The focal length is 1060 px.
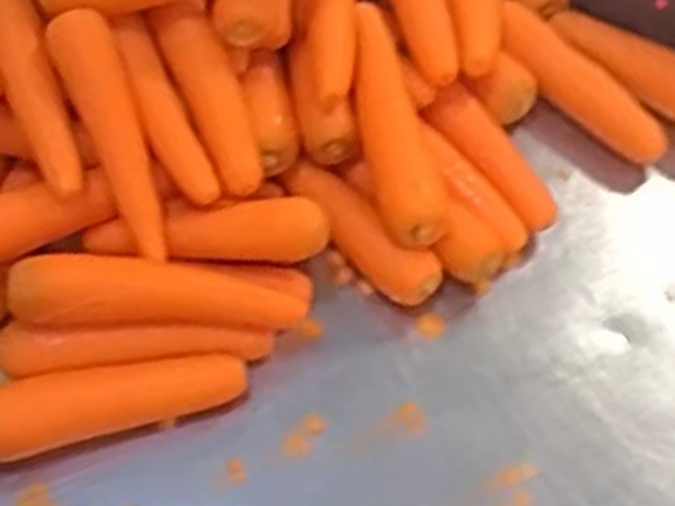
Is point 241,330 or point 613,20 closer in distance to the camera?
point 241,330

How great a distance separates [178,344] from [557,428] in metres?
0.25

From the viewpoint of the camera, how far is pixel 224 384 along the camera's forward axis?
66.7 centimetres

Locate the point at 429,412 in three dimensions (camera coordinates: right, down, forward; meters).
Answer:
(0.059, 0.103, 0.686)

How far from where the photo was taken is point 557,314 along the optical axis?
732mm

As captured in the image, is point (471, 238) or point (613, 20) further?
point (613, 20)

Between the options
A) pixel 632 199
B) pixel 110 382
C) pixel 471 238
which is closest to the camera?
pixel 110 382

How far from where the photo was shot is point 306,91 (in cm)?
73.2

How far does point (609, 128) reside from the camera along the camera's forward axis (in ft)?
2.68

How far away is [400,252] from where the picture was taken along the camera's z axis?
2.279 feet

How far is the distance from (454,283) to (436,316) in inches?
1.13

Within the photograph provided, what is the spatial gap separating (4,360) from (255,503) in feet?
0.61

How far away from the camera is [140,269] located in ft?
2.16

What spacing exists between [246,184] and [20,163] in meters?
0.17

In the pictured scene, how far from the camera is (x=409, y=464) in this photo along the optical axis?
66.6 centimetres

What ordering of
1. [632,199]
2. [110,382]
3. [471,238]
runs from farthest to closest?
[632,199]
[471,238]
[110,382]

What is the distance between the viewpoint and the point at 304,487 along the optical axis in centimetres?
65.4

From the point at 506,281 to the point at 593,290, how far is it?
0.06 meters

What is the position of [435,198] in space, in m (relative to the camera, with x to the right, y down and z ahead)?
(0.063, -0.036, 0.693)

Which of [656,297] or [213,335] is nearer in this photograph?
[213,335]

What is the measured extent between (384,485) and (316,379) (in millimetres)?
83

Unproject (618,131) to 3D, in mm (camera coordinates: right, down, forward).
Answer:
(212, -92, 815)

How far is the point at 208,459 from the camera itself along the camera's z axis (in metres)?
0.66
